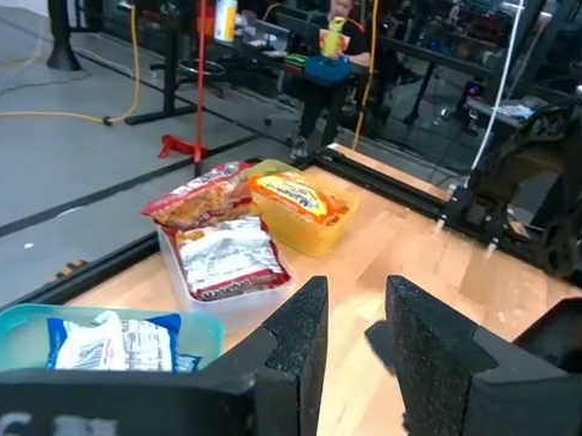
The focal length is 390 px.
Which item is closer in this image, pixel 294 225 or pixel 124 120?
pixel 294 225

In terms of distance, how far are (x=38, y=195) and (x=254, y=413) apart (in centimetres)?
220.0

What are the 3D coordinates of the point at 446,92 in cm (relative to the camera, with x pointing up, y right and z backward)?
(116.7, 144.7, -354.8)

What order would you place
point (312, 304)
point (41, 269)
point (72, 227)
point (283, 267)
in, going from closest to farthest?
point (312, 304), point (283, 267), point (41, 269), point (72, 227)

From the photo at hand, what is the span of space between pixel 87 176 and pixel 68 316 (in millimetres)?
1958

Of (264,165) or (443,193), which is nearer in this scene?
(264,165)

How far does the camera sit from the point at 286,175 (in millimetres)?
653

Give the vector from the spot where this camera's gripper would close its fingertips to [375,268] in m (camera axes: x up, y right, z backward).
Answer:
(-0.059, 0.116, -0.504)

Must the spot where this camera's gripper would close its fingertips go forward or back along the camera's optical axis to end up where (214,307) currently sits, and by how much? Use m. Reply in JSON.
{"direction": "forward", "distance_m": 0.312}

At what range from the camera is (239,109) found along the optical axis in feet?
11.401

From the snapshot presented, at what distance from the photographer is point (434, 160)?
3.502 metres

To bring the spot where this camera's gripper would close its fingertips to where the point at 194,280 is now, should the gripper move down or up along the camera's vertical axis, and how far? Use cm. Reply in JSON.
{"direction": "down", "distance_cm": 4.7}

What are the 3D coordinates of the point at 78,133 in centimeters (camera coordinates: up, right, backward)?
(51.3, -129.2, -247.6)

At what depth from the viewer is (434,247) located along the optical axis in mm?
704

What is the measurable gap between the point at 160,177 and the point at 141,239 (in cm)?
182.1

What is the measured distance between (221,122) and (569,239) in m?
3.078

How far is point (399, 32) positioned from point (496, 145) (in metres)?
2.557

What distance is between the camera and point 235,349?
2.63 inches

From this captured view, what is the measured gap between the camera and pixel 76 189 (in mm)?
2004

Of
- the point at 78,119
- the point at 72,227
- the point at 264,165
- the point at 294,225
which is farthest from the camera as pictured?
the point at 78,119

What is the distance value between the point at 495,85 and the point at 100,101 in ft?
8.845

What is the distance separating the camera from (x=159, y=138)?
2.663 m

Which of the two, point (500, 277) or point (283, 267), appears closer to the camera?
point (283, 267)

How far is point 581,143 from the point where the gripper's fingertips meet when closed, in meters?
0.352

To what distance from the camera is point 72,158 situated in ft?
7.313

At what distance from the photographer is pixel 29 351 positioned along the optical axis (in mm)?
384

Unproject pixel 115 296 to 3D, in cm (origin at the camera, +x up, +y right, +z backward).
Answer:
(-9.1, -20.2, -46.7)
